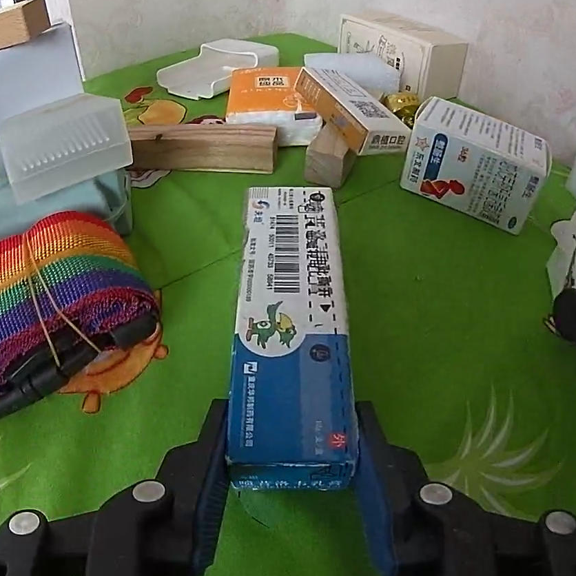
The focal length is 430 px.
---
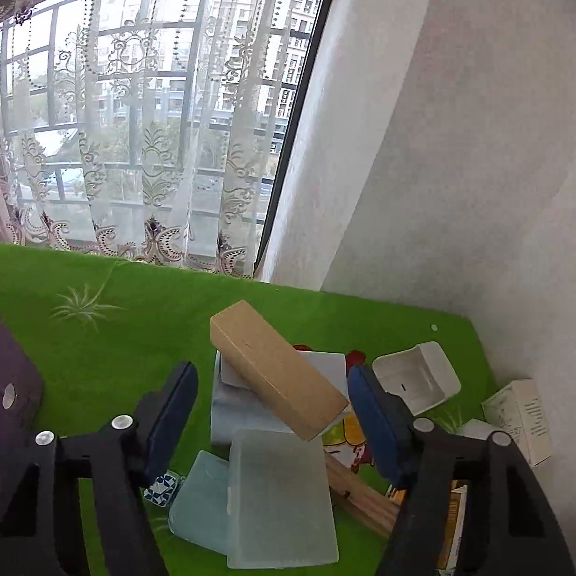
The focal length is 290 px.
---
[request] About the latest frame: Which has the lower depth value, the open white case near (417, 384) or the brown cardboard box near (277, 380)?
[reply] Of the open white case near (417, 384) and the brown cardboard box near (277, 380), the shallower in depth is the brown cardboard box.
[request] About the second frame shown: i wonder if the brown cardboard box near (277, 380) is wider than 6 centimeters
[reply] No.
